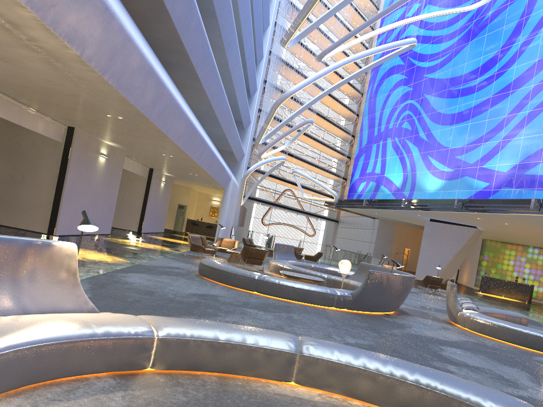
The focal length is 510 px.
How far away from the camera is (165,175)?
29.5 metres

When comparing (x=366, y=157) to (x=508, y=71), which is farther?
(x=366, y=157)

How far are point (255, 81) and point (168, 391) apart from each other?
113 feet

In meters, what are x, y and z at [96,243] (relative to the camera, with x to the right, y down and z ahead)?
(-5.51, 1.25, 15.93)

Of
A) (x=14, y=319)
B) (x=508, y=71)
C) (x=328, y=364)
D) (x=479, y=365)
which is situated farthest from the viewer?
(x=508, y=71)

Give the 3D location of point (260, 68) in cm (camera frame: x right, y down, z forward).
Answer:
(-89, -1042, 3977)

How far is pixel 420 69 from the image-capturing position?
115 feet

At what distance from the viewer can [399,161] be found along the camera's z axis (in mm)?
35082

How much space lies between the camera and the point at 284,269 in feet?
53.0

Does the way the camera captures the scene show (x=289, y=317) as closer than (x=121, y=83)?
Yes

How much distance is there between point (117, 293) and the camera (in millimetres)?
7977

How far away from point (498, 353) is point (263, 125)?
19.3m

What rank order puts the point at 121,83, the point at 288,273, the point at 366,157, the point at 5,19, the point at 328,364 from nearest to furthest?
the point at 328,364, the point at 5,19, the point at 121,83, the point at 288,273, the point at 366,157

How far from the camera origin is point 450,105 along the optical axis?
1213 inches

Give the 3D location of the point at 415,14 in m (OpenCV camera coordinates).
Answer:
(10.36, -13.62, 37.19)

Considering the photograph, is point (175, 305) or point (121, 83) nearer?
point (175, 305)

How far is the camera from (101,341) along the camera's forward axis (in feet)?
13.1

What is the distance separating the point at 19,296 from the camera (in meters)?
4.11

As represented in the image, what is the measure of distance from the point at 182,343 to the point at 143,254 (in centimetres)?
1125

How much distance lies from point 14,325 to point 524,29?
1122 inches

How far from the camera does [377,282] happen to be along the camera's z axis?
1101 cm

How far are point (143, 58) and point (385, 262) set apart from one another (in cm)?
3406

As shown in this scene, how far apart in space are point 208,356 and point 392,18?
133 feet
